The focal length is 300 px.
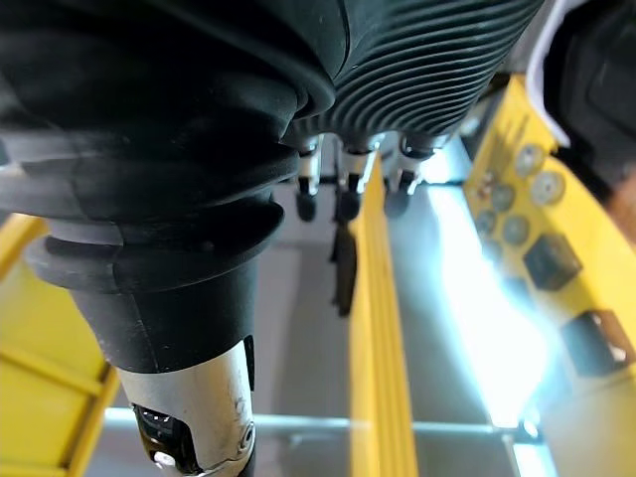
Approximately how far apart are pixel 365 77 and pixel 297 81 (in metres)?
0.025

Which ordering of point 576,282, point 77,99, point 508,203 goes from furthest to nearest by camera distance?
point 508,203, point 576,282, point 77,99

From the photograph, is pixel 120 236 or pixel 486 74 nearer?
pixel 120 236

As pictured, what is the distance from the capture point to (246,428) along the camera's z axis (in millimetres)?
88

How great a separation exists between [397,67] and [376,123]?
0.075ft

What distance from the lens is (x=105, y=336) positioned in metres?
0.058

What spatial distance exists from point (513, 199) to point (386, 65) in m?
1.045

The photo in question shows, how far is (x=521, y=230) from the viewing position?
87.5cm

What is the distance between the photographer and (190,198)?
0.052m

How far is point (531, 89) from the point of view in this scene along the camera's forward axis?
42.8 centimetres

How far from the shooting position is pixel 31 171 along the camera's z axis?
0.162 ft

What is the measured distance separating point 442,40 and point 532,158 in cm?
100.1

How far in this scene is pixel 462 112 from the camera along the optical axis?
96 mm

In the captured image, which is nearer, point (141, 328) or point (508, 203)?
point (141, 328)

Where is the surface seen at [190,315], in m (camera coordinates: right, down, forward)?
(-0.025, 0.013, 0.062)

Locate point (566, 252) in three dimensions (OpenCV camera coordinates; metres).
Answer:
(0.617, -0.001, 0.713)

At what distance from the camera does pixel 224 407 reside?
0.229 ft

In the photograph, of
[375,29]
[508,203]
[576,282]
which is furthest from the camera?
[508,203]

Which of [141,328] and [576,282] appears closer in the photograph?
[141,328]

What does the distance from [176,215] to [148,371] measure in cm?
3.3

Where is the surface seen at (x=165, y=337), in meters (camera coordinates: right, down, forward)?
(-0.029, 0.017, 0.060)

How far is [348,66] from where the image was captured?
7.1 cm
